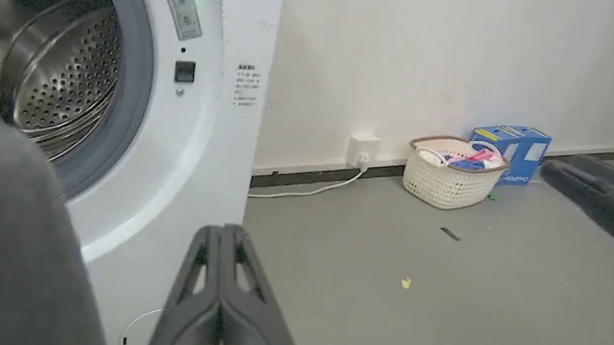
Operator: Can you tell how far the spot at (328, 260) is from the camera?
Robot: 40.6 in
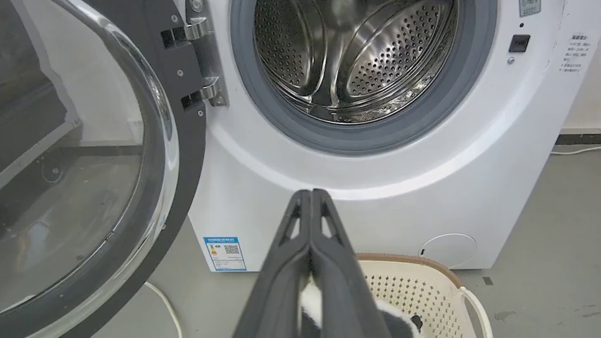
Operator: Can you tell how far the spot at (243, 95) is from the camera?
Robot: 17.7 in
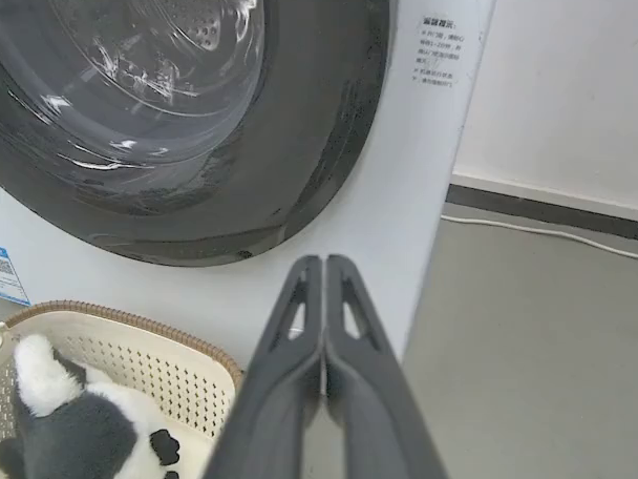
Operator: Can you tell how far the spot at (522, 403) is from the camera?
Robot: 27.5 in
